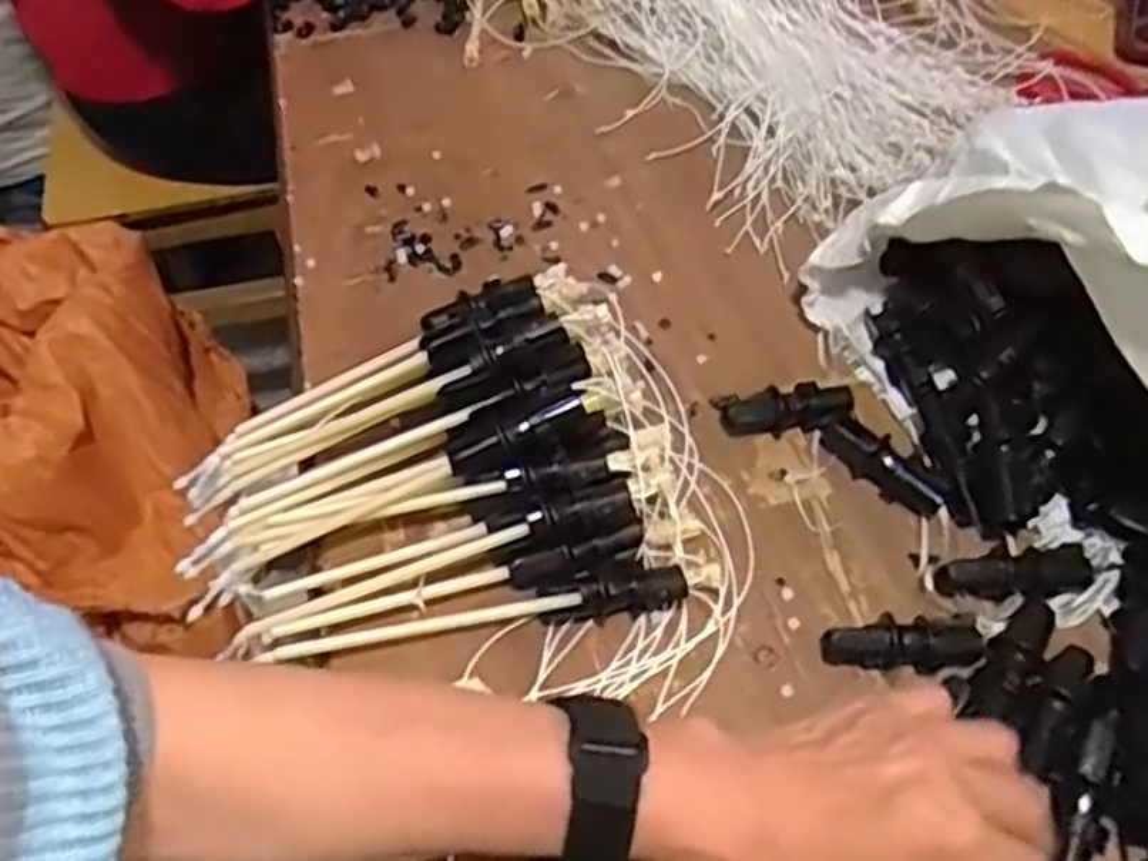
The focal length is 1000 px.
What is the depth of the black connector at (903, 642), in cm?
44.5
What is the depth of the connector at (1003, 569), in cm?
46.4
